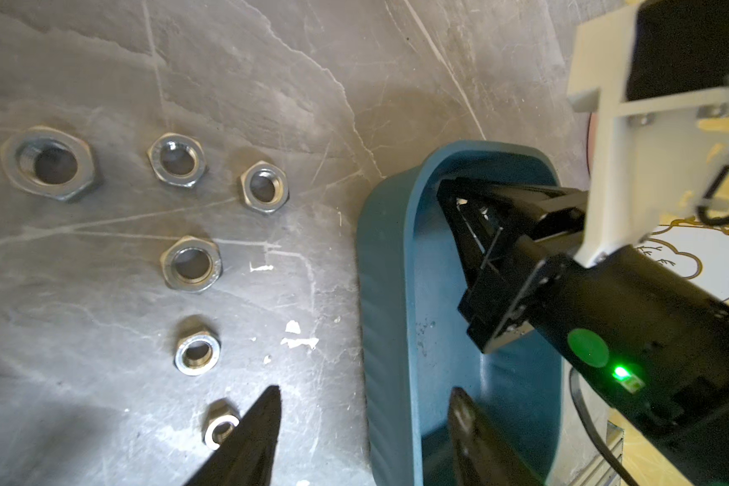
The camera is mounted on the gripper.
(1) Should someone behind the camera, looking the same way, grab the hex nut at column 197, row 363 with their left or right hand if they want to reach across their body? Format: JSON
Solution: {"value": "right"}
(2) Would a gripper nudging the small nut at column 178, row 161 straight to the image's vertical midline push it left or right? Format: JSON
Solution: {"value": "right"}
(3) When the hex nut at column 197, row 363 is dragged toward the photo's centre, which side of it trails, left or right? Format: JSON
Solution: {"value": "left"}
